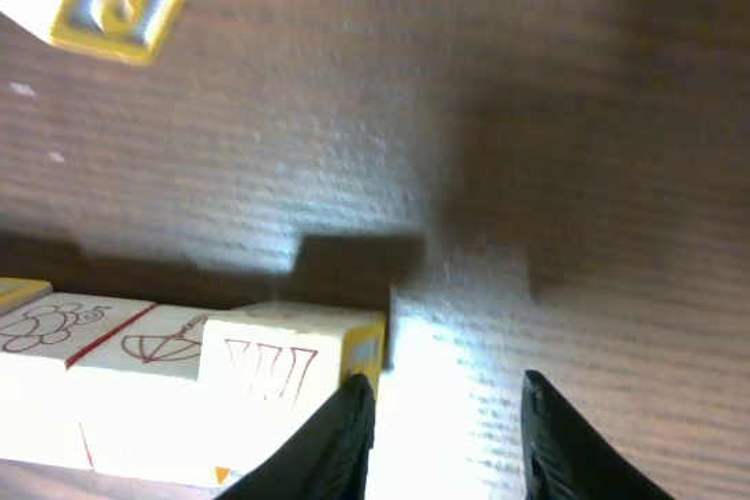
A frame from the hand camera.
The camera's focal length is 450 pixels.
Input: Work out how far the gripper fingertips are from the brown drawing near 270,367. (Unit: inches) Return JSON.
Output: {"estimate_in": 1.4}
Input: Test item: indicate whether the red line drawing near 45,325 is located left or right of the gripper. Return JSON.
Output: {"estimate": "left"}
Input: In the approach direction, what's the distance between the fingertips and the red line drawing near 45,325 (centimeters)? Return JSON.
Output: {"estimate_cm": 2.0}
